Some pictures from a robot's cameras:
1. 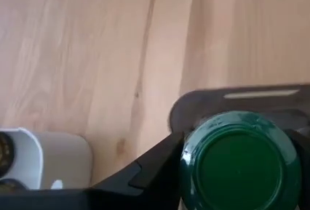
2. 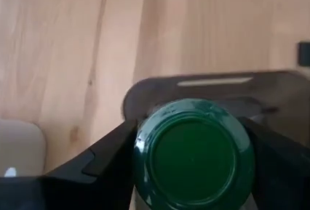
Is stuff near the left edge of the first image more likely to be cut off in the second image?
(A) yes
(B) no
A
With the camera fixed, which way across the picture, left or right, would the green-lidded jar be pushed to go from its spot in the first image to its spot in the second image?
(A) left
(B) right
A
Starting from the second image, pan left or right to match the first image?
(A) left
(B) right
A
